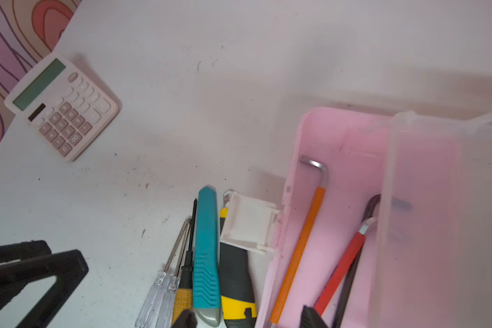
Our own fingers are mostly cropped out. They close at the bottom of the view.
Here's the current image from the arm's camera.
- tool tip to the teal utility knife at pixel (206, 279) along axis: 146 millimetres
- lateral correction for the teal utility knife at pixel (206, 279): left
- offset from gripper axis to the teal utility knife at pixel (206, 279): left: 42 millimetres; down: 133 millimetres
